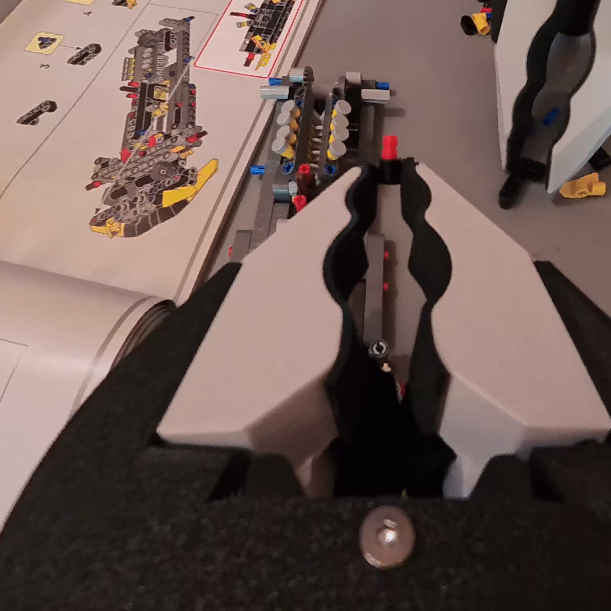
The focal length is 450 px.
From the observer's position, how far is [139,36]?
29.0 centimetres

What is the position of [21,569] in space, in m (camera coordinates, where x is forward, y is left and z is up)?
(0.064, 0.030, -0.028)

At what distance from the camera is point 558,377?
0.069 meters

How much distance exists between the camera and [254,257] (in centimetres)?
10.1

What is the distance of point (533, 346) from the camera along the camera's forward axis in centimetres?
7.4

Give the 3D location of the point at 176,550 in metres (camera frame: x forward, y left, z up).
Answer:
(0.058, 0.012, -0.025)

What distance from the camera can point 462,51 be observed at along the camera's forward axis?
25.4cm

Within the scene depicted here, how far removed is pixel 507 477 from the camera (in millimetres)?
59

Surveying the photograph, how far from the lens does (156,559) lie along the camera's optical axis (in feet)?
0.189

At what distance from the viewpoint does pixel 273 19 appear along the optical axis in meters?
0.281

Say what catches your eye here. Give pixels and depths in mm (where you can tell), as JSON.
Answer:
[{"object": "partly built grey Lego model", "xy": [322, 127]}, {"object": "open instruction booklet", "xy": [118, 103], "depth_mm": 271}, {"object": "red pin", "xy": [389, 150], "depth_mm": 131}]
